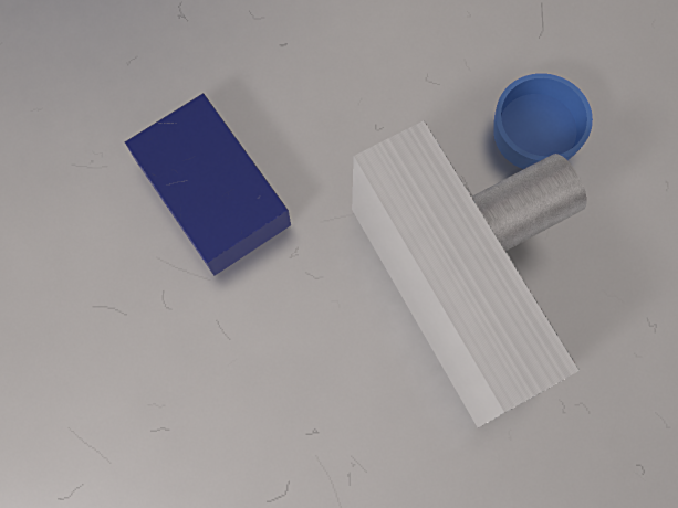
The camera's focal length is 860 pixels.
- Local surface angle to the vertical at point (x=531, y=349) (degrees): 90
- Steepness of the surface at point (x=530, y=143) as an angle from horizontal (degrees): 0
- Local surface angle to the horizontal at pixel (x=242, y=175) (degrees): 0
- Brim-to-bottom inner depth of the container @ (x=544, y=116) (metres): 0.013
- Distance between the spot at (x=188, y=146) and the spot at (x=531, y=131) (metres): 0.155
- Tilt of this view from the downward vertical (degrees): 16
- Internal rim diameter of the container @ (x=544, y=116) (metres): 0.038
